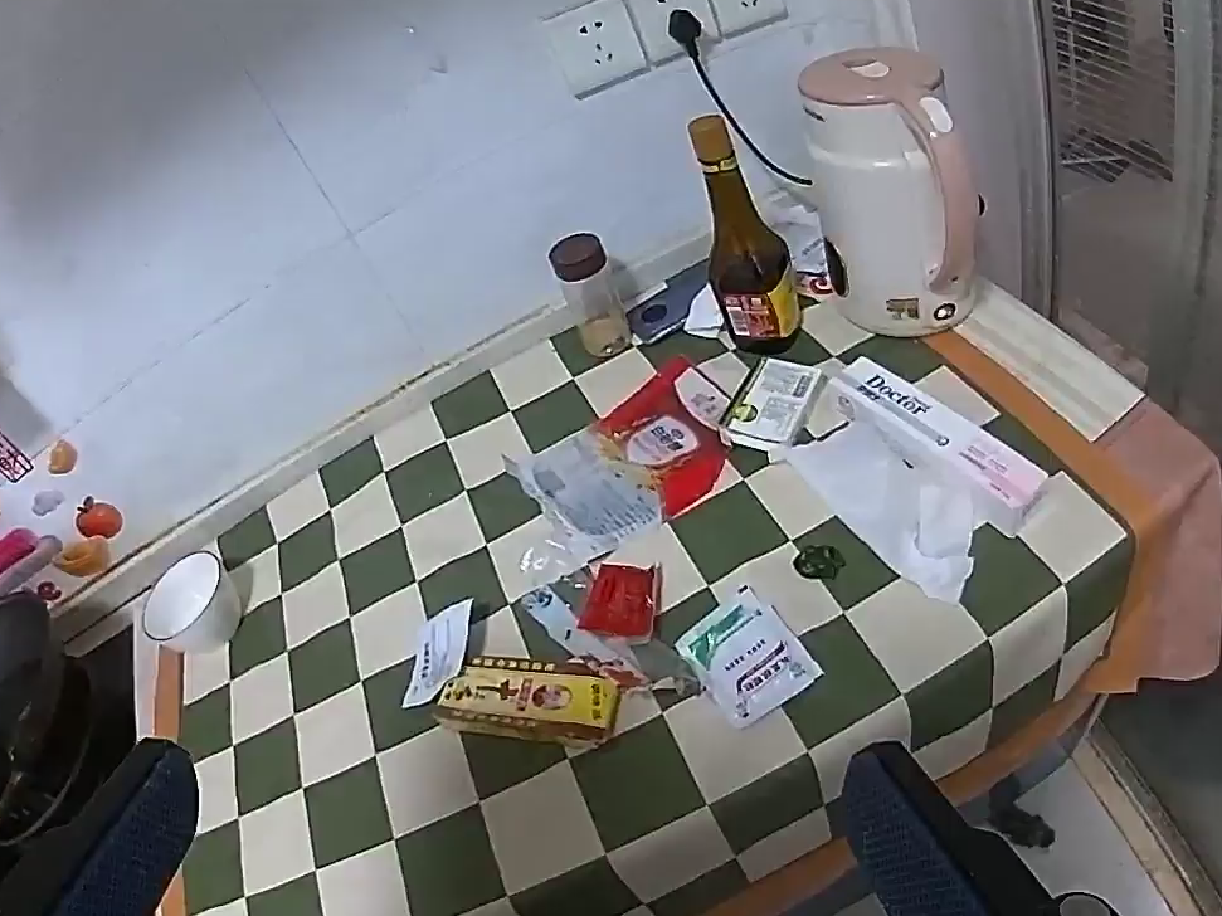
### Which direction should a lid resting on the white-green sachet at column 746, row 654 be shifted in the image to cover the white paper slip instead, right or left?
left

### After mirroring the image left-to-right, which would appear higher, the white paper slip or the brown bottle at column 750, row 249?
the brown bottle

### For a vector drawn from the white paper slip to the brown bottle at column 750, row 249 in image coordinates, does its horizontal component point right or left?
right

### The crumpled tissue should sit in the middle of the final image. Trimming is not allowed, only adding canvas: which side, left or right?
right

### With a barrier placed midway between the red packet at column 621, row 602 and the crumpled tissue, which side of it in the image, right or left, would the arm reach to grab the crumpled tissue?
right

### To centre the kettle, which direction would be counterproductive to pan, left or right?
left

